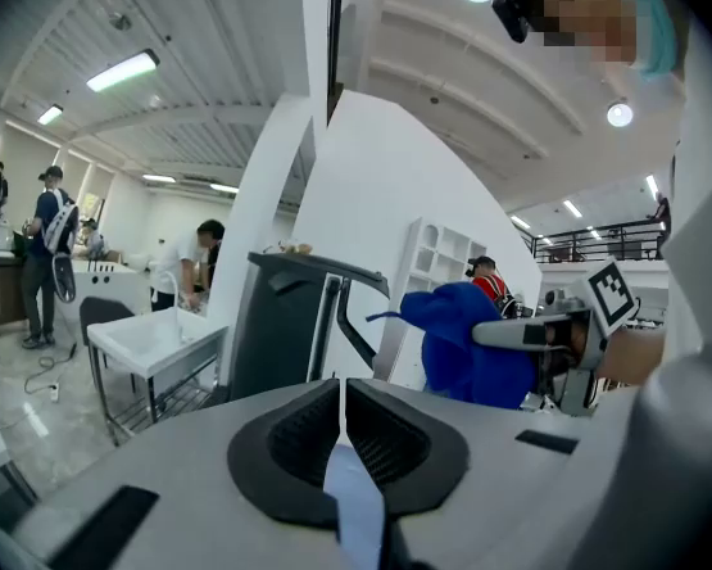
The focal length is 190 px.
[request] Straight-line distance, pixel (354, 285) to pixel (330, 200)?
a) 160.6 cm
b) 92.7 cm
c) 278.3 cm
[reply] a
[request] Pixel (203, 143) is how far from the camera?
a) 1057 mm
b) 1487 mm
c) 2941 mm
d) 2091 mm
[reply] d
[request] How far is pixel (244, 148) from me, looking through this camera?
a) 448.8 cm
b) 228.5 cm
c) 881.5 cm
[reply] b
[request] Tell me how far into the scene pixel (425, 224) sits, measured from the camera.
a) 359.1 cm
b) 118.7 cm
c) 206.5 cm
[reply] c
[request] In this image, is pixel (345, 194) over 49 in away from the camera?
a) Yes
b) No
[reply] a
